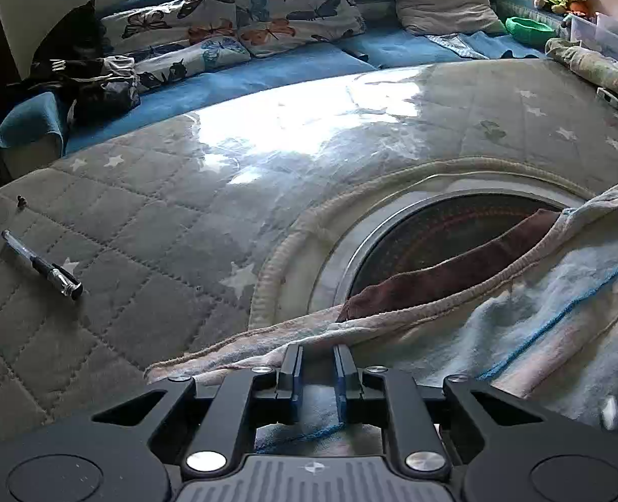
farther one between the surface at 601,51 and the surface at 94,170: The surface at 601,51
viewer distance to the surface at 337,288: 20.5 centimeters
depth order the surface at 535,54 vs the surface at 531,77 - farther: The surface at 535,54
